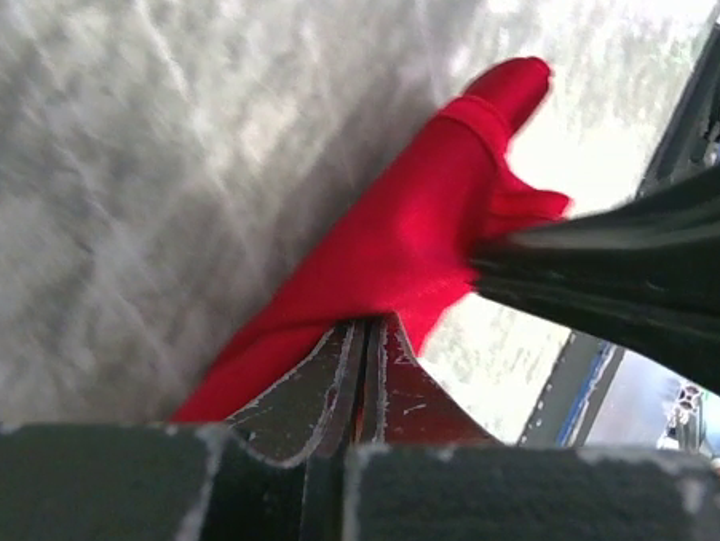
[request] What's the distance to the spot at 534,340 from the camera position?
[reply] Depth: 303 mm.
[request] Find the difference in distance from the camera, the spot at 519,99 versus the spot at 125,275.
[reply] Estimated 26 mm.
[request] What distance separates the spot at 2,519 from the camera?
[reply] Around 33 mm.
[request] Which object lies further away from the lens, the spot at 352,93 or the spot at 7,51?
[reply] I think the spot at 352,93.
[request] Tell me the distance from the camera to the spot at 75,10.
[reply] Roughly 99 mm.
[request] Distance of the spot at 7,51 relative to the spot at 534,340?
[reply] approx 259 mm
[request] In three-dimensional space, how far apart are the spot at 519,99 and the spot at 125,275?
[reply] 96 mm or so.
